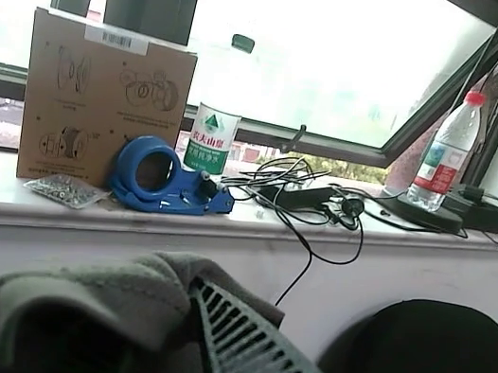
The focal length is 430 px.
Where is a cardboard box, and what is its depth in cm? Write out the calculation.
Position in the image: (107, 85)
Endpoints: (25, 91), (182, 110)
Apparent size = √((182 − 25)² + (110 − 91)²) = 158 px
Real size ≈ 18.1 cm
Depth = focal length × real size ÷ apparent size = 430 × 18.1 ÷ 158 = 49.3 cm
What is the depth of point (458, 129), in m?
0.806
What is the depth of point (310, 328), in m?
0.697
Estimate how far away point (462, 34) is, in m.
0.983
